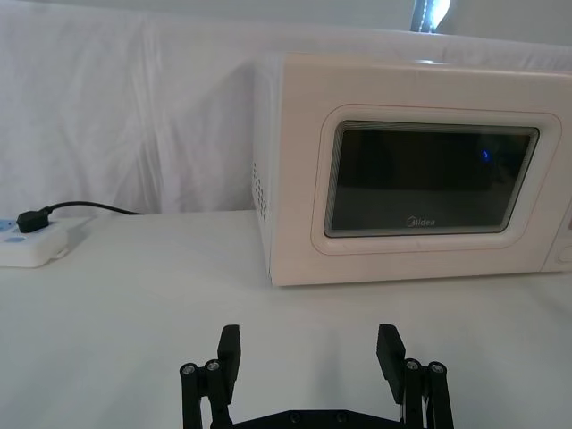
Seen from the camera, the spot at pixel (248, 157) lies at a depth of sixty-four centimetres.
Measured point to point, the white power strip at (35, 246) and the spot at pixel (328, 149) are thirty-seven centimetres apart.
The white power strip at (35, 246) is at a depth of forty-two centimetres.
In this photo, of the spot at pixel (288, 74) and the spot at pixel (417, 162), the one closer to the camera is the spot at pixel (288, 74).
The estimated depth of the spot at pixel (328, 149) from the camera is thirty-four centimetres.
